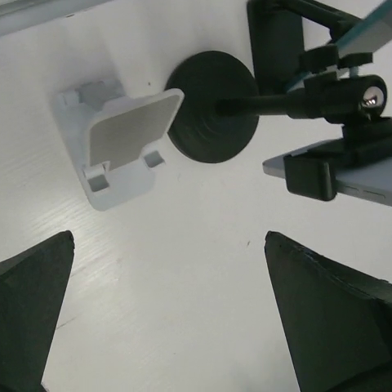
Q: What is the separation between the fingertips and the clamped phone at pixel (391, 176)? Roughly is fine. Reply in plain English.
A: The clamped phone at pixel (391, 176) sits 11 centimeters from the gripper's fingertips.
